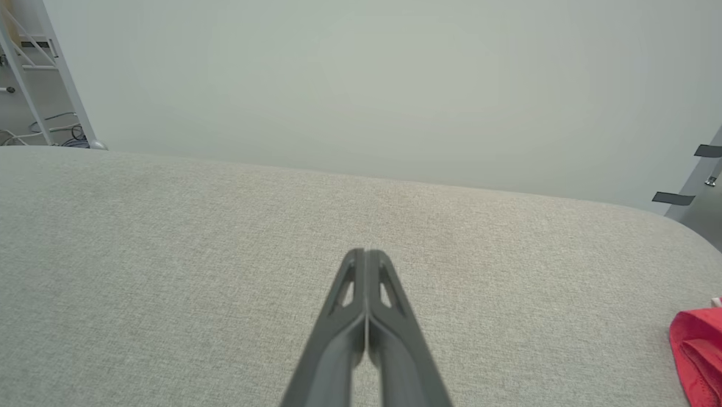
[INFO] the surface at (363, 59) camera range: 24.1 inches
[INFO] camera proximity the surface at (40, 89) vs the surface at (372, 236): the surface at (372, 236)
[INFO] the surface at (573, 224) observed depth: 16.3 inches
[INFO] the surface at (523, 123) depth (from camera): 24.6 inches
[INFO] distant one of the surface at (720, 261), the surface at (283, 288): the surface at (720, 261)
